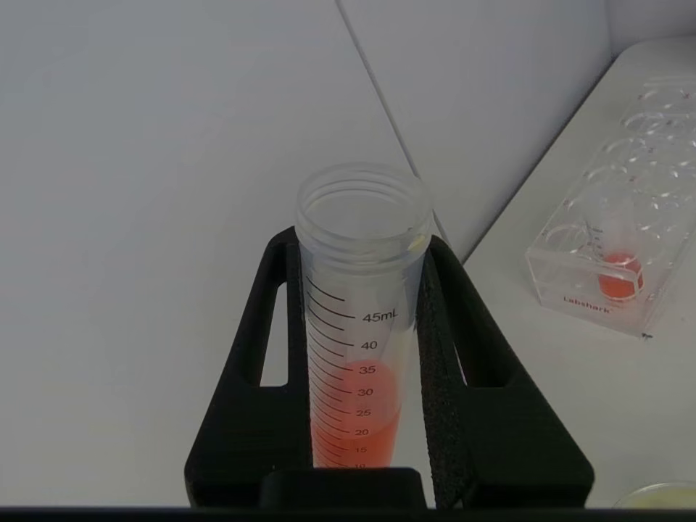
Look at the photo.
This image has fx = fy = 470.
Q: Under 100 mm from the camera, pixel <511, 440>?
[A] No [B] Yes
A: [B] Yes
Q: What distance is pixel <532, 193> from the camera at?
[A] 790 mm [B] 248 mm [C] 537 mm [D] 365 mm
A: [C] 537 mm
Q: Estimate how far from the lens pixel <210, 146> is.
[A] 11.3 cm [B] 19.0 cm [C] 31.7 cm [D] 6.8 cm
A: [C] 31.7 cm
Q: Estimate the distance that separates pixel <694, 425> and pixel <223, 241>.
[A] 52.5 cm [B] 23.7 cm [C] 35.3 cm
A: [C] 35.3 cm
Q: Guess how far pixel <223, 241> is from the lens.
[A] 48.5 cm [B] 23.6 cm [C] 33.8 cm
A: [C] 33.8 cm
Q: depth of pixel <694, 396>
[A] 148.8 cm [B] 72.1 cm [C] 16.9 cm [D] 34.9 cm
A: [D] 34.9 cm
